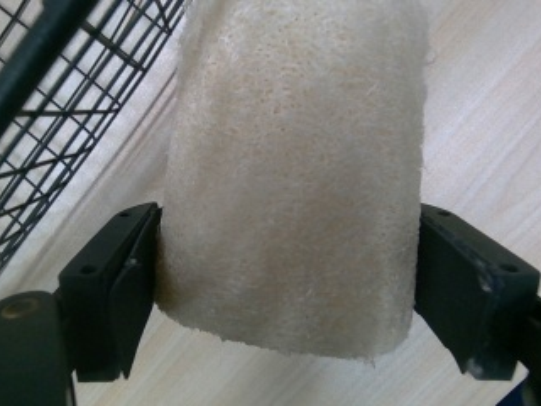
Q: Measure the straight-line distance from the surface at <198, 202> to the surface at <222, 39>. Say it as you would aloud.
A: three centimetres
Q: Is the surface at <215, 384> in front of the surface at <198, 202>, as seen from the camera?
A: no
Q: From the camera, how far is the surface at <284, 159>? Say it as you would aloud.
A: seven centimetres
Q: Estimate the distance from the camera to the pale loofah sponge @ <296, 170>. Say it as you would aloud.
A: seven centimetres
Q: Tell me the distance between the camera and the surface at <323, 295>. Say it as you would aloud.
A: seven centimetres
Q: Determine the distance from the surface at <501, 278> to the surface at <323, 295>. Say it as you would aloud.
A: three centimetres
Q: From this vantage point, how far off is the surface at <222, 39>? Say it as you would aloud.
A: seven centimetres
